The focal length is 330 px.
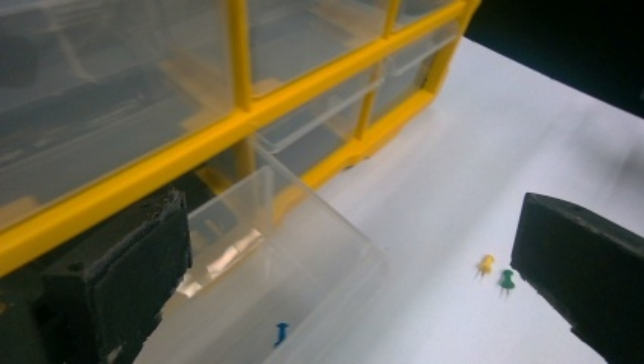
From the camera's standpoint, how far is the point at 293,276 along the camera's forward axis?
0.760 ft

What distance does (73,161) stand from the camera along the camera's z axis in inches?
4.49

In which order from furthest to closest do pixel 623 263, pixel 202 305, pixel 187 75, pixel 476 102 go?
pixel 476 102 > pixel 202 305 > pixel 187 75 > pixel 623 263

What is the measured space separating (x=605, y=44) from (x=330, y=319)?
0.54 metres

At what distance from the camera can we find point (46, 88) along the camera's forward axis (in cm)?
9.6

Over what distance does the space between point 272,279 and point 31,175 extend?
15.4cm

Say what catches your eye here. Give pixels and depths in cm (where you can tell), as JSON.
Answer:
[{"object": "green pushpin", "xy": [508, 281], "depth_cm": 24.5}, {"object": "blue pushpin", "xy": [280, 332]}, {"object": "yellow pushpin", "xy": [486, 264], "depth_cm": 25.1}]

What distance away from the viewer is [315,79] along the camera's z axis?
0.615 ft

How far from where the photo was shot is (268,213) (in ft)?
0.65

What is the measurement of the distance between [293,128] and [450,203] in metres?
0.17

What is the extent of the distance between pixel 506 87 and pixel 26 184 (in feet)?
1.60

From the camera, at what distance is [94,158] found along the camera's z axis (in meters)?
0.12

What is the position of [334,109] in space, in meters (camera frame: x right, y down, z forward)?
(0.009, -0.045, 0.209)

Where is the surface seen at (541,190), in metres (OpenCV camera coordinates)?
(0.215, 0.009, 0.317)

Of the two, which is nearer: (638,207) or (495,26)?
(638,207)

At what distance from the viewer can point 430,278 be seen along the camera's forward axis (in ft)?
0.80

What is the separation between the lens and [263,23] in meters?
0.14
